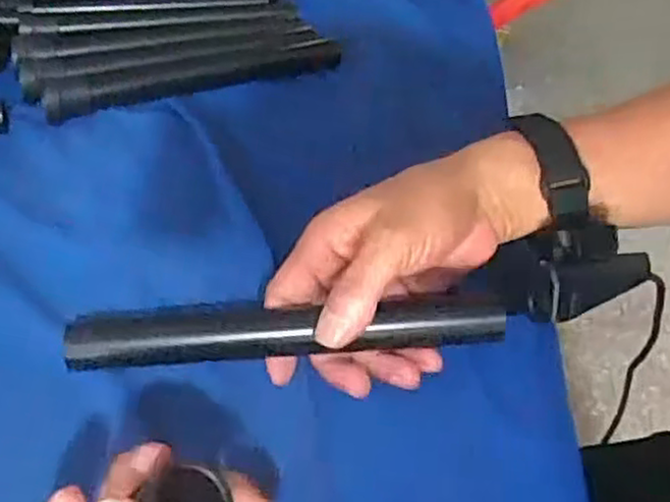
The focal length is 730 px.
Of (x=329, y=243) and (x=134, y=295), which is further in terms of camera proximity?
(x=134, y=295)

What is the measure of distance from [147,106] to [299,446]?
304 millimetres

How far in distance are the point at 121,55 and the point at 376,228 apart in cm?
32.6

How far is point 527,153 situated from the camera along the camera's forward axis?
407 mm

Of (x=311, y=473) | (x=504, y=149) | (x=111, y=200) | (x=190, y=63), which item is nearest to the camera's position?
(x=311, y=473)

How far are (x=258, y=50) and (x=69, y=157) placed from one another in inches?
7.41

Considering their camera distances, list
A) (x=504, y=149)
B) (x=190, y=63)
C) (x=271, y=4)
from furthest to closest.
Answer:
1. (x=271, y=4)
2. (x=190, y=63)
3. (x=504, y=149)

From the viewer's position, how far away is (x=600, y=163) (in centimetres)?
41.3

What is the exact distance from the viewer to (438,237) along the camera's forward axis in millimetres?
369

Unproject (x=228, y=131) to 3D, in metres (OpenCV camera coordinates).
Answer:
(-0.082, -0.091, 0.545)

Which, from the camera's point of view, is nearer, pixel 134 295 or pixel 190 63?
pixel 134 295

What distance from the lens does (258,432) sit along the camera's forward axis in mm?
375

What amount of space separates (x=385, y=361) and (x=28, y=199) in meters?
0.26

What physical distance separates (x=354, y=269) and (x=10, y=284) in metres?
0.20

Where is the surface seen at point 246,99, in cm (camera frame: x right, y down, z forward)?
(-7.1, -12.2, 57.3)

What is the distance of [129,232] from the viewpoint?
46.1cm

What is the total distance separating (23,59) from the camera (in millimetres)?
542

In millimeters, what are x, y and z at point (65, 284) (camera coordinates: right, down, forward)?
(-159, 20, 422)

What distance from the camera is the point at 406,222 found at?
0.37 meters

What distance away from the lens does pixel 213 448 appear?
1.203 feet

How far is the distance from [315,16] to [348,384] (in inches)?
15.50

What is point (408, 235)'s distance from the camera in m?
0.37
